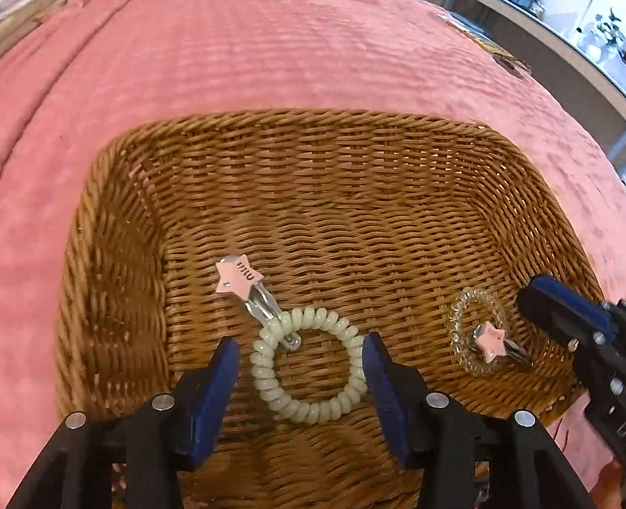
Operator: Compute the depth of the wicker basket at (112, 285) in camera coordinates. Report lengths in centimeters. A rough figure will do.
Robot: 11
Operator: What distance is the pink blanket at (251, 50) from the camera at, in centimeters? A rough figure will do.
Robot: 32
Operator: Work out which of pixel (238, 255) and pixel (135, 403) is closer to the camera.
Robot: pixel (135, 403)
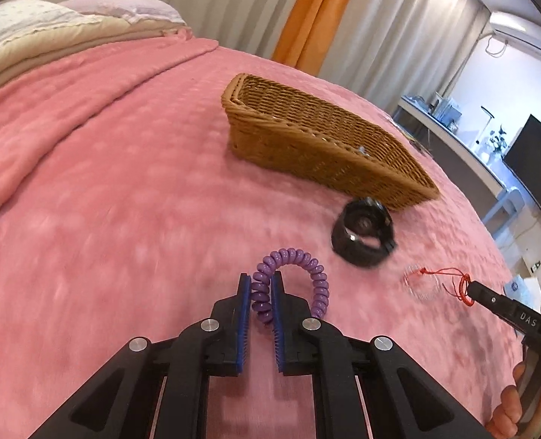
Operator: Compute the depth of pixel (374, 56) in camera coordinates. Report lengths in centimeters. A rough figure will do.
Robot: 153
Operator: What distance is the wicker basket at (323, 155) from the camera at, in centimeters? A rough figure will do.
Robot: 21
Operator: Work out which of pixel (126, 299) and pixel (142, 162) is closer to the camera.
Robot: pixel (126, 299)
